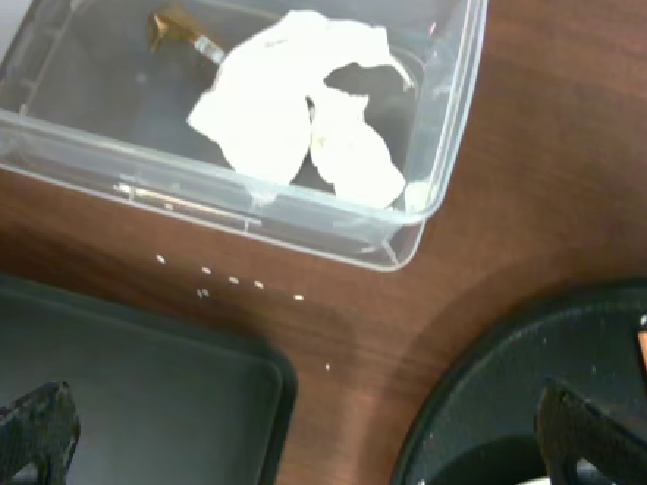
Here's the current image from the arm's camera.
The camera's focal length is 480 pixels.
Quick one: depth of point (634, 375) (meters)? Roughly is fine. Roughly 0.32 m
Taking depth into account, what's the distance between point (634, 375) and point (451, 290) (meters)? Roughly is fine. Roughly 0.13 m
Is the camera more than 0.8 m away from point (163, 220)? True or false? False
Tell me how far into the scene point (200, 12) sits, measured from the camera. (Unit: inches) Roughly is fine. Roughly 15 in
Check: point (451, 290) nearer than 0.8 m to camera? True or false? True
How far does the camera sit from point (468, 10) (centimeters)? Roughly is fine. Roughly 27 cm
